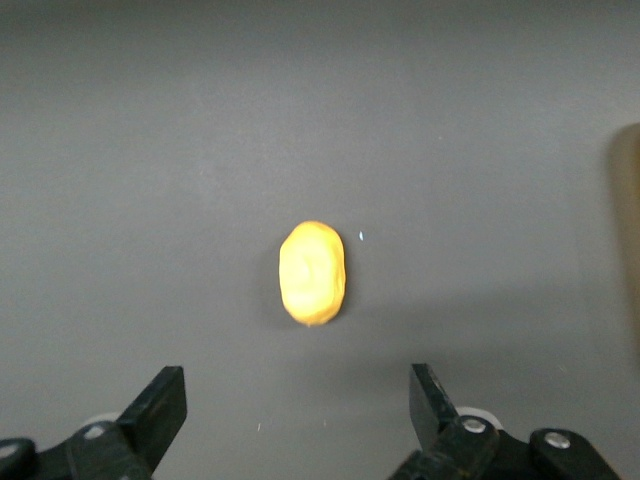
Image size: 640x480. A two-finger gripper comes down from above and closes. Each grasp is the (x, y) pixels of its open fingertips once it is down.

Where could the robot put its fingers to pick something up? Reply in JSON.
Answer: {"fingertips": [[271, 272], [356, 272]]}

